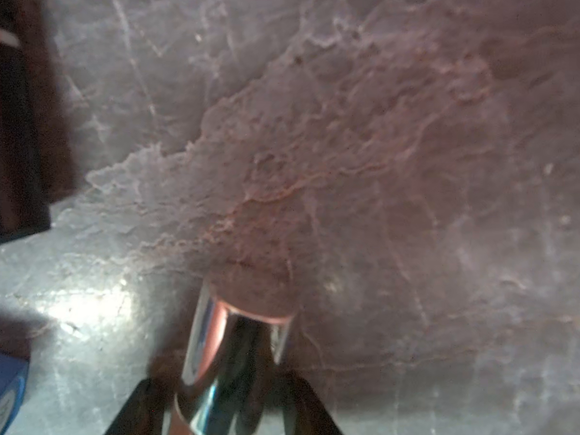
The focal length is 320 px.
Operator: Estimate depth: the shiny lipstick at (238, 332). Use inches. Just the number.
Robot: 2.8
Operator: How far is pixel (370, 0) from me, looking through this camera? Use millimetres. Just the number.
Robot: 76
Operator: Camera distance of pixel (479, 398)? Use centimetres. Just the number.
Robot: 11.3
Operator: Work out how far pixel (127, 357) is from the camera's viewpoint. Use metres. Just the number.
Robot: 0.087
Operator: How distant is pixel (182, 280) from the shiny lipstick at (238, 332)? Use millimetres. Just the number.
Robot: 24
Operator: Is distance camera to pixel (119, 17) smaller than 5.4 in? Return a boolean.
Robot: True
